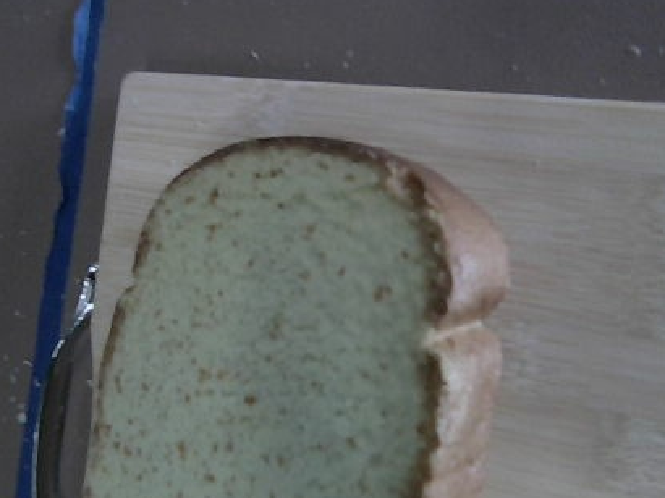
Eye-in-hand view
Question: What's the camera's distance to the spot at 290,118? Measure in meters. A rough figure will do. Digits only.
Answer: 0.22

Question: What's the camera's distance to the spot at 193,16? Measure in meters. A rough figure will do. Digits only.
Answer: 0.25

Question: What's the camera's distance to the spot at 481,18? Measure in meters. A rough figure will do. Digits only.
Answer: 0.22

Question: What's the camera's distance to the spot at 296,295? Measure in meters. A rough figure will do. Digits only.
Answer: 0.16

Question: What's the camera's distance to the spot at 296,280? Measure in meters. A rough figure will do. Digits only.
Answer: 0.16

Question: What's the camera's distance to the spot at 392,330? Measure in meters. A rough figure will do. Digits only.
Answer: 0.15

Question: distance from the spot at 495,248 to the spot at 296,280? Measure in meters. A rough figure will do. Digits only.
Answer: 0.04

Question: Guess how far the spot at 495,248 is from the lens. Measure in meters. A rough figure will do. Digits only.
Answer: 0.16

